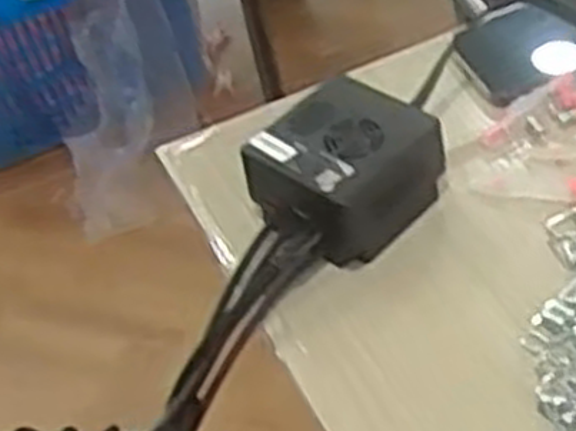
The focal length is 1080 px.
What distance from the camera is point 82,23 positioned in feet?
5.338

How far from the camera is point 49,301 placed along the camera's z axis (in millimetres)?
1661

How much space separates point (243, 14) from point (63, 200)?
1.553 feet

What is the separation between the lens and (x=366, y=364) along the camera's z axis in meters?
0.499

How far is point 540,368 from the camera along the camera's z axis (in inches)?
18.50

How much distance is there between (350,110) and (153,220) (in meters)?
1.061

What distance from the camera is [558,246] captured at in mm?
522

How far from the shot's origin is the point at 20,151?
5.899 ft

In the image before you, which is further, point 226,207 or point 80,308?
point 80,308

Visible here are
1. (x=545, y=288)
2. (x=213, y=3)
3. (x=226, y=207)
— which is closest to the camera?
(x=545, y=288)

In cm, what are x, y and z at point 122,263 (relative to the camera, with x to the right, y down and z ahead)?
(-23.8, 7.1, 161.8)

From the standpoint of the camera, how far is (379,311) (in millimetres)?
517

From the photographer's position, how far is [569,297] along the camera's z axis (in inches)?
19.35

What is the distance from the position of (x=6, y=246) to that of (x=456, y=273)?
1.237 meters

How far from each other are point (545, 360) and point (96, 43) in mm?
1299

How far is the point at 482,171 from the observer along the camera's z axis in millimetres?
569

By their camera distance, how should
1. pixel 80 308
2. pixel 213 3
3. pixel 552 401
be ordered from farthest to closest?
1. pixel 213 3
2. pixel 80 308
3. pixel 552 401

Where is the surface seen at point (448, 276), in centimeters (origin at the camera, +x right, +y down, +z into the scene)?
(7.9, 3.0, 52.6)

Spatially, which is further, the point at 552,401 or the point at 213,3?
the point at 213,3

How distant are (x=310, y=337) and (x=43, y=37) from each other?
1.236m

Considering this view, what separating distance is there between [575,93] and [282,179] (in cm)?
17.7

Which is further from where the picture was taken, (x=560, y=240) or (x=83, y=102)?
(x=83, y=102)

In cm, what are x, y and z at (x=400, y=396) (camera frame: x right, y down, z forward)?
(5.1, 8.2, 48.3)
